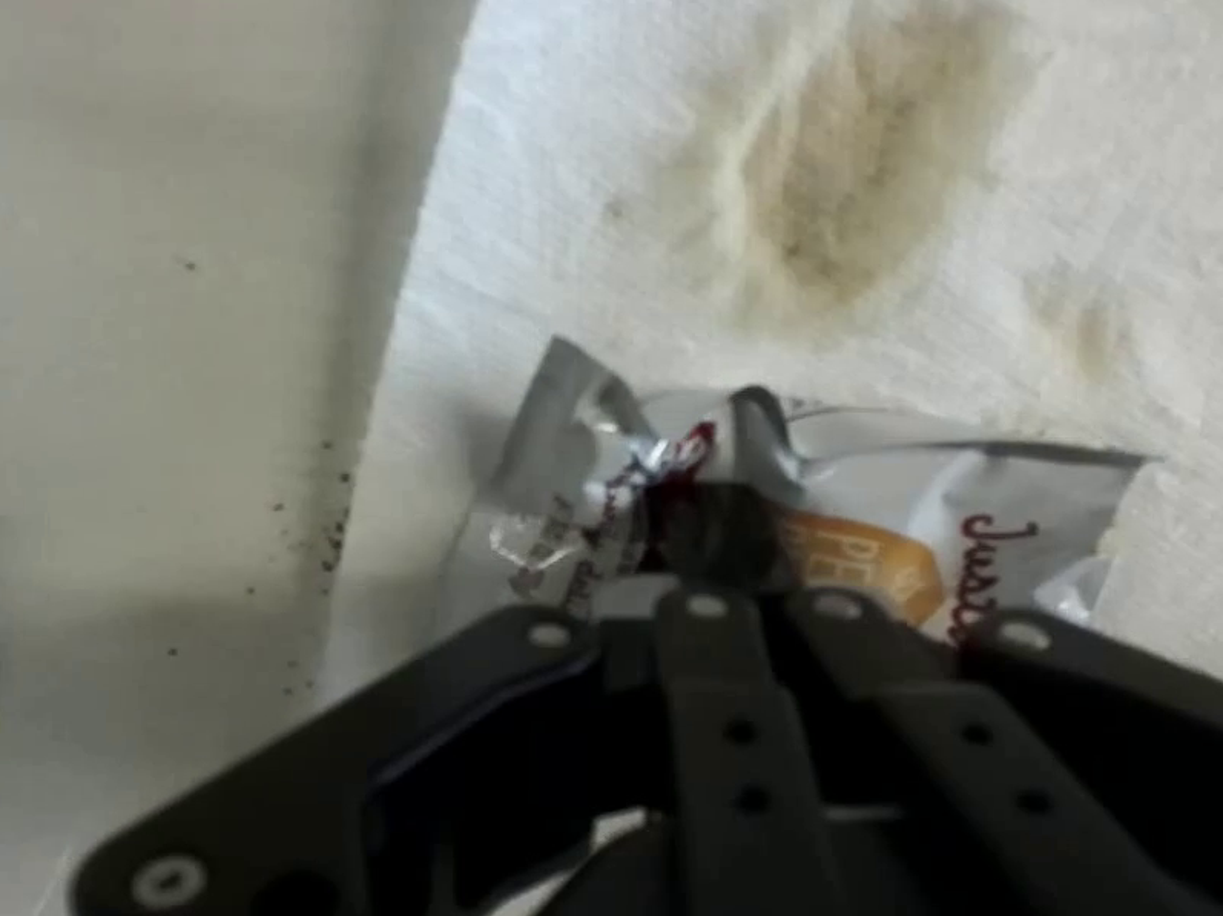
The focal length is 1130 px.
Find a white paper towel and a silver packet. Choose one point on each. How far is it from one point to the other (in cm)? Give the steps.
White paper towel: pixel (1222, 195), depth: about 15.8 cm
Silver packet: pixel (758, 491), depth: about 16.7 cm
Difference across the image: about 7.5 cm
Depth difference = 16.7 - 15.8 = 0.9 cm
Distance = sqrt(difference across the image^2 + depth difference^2) = sqrt(7.5^2 + 0.9^2) = 7.6 cm
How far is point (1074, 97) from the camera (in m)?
0.15
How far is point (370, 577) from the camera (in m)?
0.18
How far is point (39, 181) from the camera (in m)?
0.15
